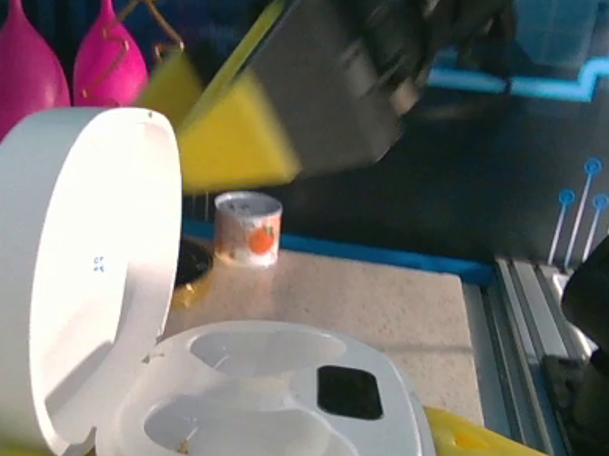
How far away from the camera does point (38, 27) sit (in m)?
0.744

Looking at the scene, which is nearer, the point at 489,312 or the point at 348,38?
the point at 348,38

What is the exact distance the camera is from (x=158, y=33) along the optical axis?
72.3 cm

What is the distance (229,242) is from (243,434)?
595 mm

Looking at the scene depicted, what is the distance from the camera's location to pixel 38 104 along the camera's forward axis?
0.512 meters

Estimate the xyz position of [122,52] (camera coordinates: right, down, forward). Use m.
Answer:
(-0.181, -0.174, 0.592)

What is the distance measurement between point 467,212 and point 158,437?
705 mm

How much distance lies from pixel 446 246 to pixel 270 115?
1.999ft

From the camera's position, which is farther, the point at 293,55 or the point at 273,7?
the point at 273,7

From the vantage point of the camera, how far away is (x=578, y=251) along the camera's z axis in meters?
0.732

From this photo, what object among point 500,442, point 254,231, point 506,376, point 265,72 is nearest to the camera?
point 500,442

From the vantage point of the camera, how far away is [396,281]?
0.674 meters

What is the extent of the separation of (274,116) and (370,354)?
10.5cm

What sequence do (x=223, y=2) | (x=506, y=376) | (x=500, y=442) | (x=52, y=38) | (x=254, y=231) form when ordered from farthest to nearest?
(x=52, y=38)
(x=223, y=2)
(x=254, y=231)
(x=506, y=376)
(x=500, y=442)

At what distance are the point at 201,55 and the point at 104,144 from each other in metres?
0.212

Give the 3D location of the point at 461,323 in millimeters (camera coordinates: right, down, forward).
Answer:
(151, 93, 605)

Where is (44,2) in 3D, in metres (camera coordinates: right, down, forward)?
(-0.323, -0.280, 0.730)

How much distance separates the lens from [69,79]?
0.739 metres

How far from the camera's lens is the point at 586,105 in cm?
67.4

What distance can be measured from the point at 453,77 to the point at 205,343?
0.647m

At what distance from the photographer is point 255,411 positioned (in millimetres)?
72

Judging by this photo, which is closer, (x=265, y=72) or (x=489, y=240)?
(x=265, y=72)

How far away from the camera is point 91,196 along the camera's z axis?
7.7cm
